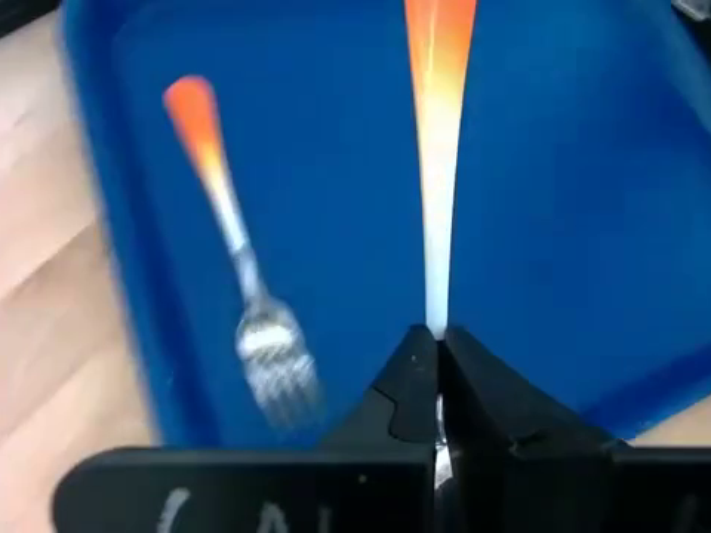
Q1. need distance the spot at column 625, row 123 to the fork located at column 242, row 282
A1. About 30.5 cm

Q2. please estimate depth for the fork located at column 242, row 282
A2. About 25.3 cm

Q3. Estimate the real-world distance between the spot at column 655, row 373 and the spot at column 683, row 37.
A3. About 29.0 cm

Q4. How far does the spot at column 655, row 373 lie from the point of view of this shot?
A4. About 27.6 cm

